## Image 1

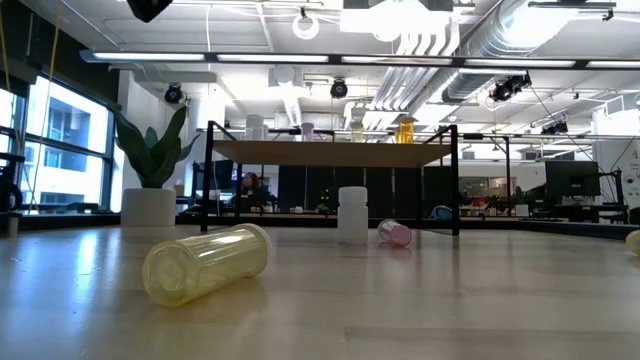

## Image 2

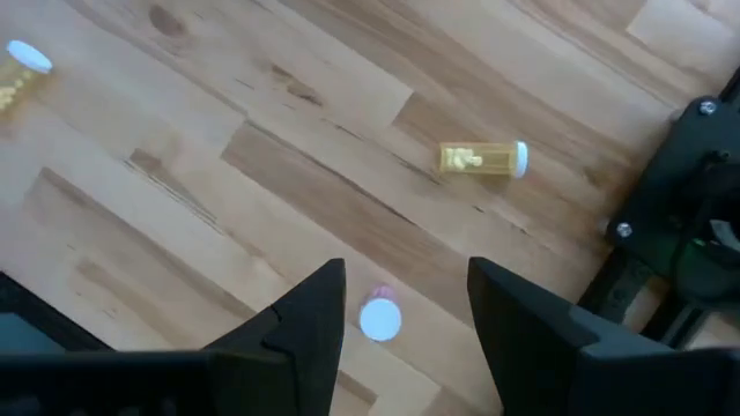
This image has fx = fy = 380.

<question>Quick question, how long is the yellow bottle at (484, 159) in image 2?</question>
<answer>66mm</answer>
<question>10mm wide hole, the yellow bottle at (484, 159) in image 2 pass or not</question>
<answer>no</answer>
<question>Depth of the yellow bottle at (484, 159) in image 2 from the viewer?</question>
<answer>299mm</answer>
